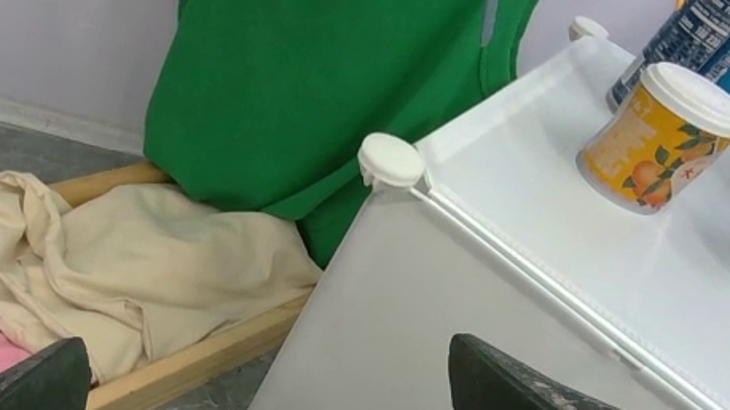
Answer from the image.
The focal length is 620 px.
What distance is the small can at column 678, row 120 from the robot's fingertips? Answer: About 0.335m.
